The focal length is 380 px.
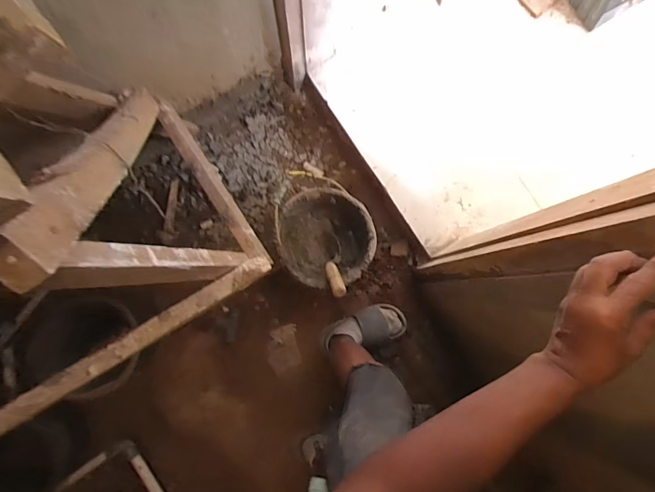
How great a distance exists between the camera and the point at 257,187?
125.7 centimetres

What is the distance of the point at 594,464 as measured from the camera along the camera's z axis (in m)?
0.983

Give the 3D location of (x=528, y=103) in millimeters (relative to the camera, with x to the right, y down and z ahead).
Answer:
(695, -491, 1245)

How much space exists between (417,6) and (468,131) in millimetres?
439

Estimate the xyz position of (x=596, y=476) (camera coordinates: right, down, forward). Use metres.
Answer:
(0.745, 0.635, 0.977)

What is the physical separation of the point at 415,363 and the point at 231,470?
0.659 meters

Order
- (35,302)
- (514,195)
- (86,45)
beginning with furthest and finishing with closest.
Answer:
(35,302), (514,195), (86,45)

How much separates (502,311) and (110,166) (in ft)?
3.401

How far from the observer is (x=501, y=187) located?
1.130 m

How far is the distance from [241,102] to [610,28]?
1273 mm

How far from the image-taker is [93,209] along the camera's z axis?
0.478m

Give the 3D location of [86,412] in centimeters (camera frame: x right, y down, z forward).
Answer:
(-67.5, 47.3, 114.4)

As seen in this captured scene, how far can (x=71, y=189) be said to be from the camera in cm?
47.1

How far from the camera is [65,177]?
464 mm

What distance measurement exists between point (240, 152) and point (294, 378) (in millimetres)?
757

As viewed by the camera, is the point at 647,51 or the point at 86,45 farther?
the point at 647,51

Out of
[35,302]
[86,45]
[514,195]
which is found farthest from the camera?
[35,302]

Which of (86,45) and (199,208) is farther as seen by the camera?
(199,208)

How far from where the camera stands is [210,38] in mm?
950

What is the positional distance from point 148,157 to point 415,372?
3.461 ft

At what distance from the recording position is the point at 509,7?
1229mm

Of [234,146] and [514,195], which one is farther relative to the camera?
[234,146]

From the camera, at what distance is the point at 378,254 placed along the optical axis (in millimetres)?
1224
